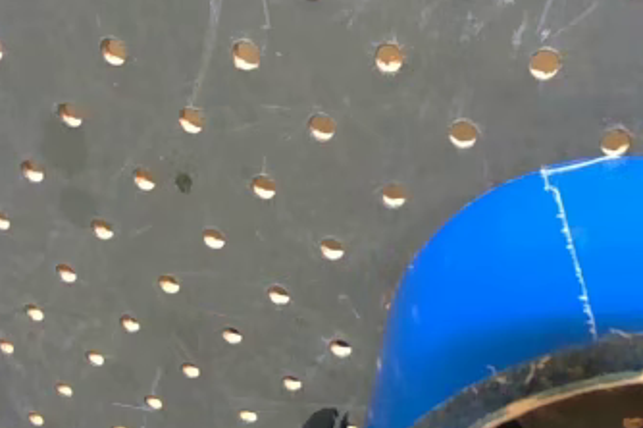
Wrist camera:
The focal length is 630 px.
Identify whether the roll at x=626, y=288 is left or right of the gripper in the image. Answer in JSON.
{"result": "right"}
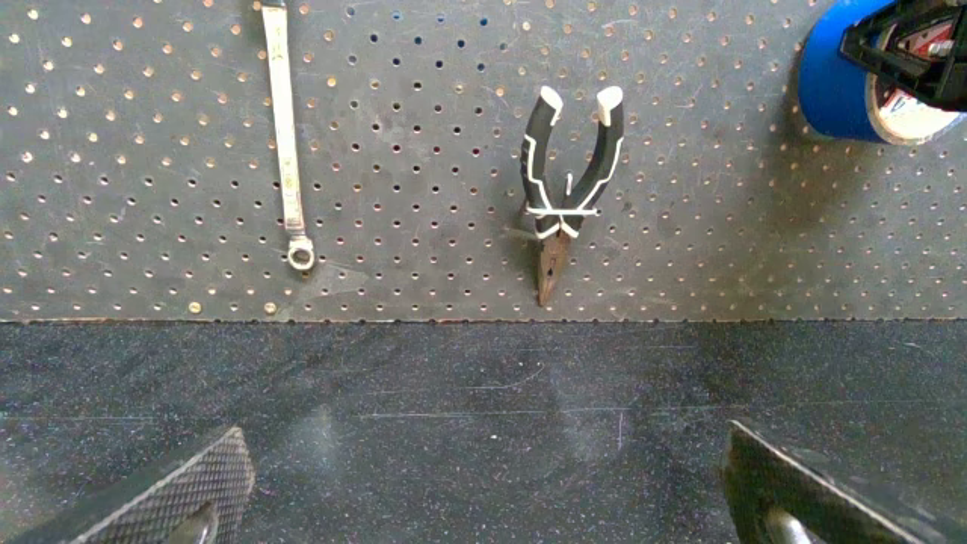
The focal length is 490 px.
Identify whether the wrench at x=284, y=136 is left or right of the gripper in the image. Answer in JSON.
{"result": "left"}
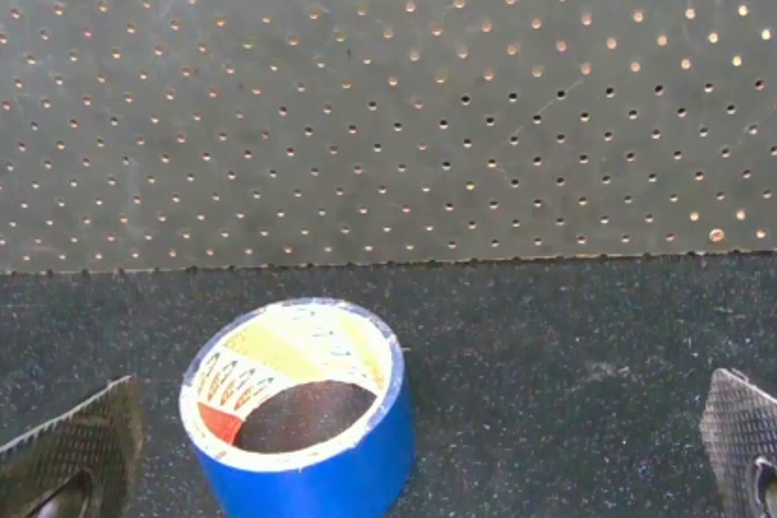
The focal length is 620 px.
Identify whether the tape roll at x=296, y=402 is left or right of the gripper in the image. Answer in JSON.
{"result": "left"}
